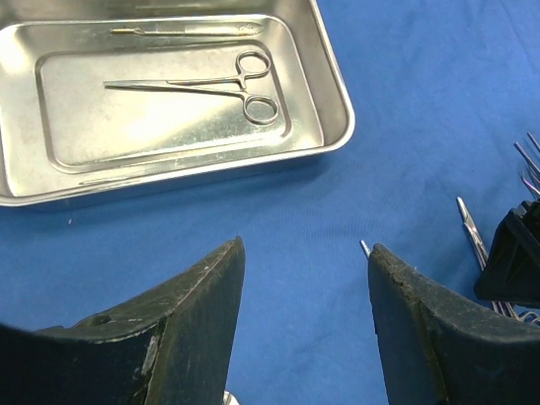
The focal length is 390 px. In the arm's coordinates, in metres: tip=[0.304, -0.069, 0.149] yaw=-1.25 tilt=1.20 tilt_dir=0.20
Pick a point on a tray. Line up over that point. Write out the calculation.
Tray: pixel (341, 113)
Spot straight below the gripper: (248, 286)
Offset right in the picture ≈ 0.056 m
Offset up in the picture ≈ 0.127 m
Picture right, in the arm's axes = (cos(yaw), sin(yaw)) = (cos(-1.25), sin(-1.25)) = (0.315, -0.949)
Picture up, in the arm's axes = (-sin(yaw), cos(yaw)) = (0.949, 0.315)
Move = offset right * picture right + offset up * picture up = 0.056 * (0.315, -0.949) + 0.127 * (0.949, 0.315) = (0.138, -0.013) m
Goal = tip + move = (0.304, -0.069) + (0.138, -0.013) = (0.442, -0.082) m
Distance to move = sqrt(0.138^2 + (-0.013)^2) = 0.139 m
Lined up to begin with (within 0.02 m)? 0.139 >= 0.02, so no
